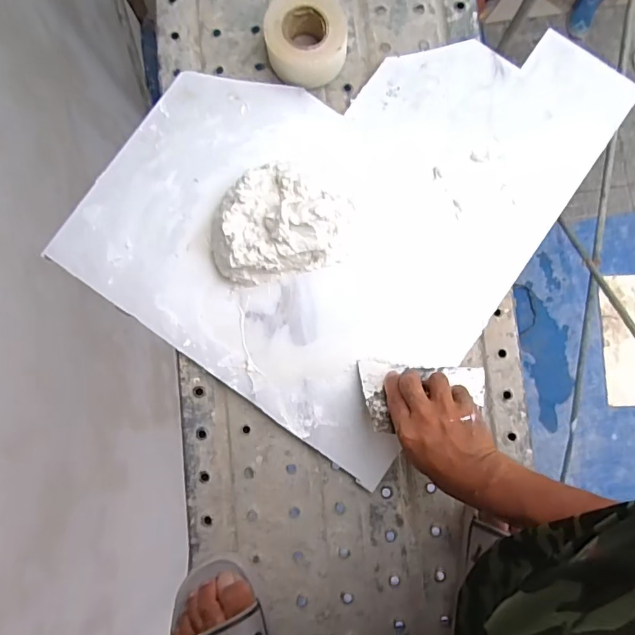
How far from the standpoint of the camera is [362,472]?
57.9 centimetres

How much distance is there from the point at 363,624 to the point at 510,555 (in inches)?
8.98

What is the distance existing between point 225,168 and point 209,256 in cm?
11.7

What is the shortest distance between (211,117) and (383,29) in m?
0.27

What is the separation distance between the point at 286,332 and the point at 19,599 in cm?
100.4

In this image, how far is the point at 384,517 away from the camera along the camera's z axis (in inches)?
23.10

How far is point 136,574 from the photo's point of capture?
5.291 ft

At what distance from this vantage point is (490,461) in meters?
0.48

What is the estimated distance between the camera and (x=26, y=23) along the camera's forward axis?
5.186 feet

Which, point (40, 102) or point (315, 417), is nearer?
point (315, 417)

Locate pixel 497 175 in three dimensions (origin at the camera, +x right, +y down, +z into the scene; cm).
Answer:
(23.5, -18.4, 61.9)

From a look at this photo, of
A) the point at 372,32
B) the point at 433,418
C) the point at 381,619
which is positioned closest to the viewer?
the point at 433,418

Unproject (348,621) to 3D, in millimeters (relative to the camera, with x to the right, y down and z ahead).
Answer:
(38, 369, 579)

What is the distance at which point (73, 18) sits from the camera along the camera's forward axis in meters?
2.02

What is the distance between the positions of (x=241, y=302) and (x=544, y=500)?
393 mm

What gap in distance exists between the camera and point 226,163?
621 mm

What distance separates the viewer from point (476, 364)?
23.89 inches

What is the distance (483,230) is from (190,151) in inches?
15.40

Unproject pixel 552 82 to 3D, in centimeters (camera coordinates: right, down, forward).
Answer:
(31.4, -31.3, 63.5)

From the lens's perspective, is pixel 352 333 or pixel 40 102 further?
pixel 40 102

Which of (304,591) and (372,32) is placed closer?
(304,591)

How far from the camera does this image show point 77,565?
1343 mm

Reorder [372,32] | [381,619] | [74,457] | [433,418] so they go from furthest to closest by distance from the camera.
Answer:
[74,457] → [372,32] → [381,619] → [433,418]
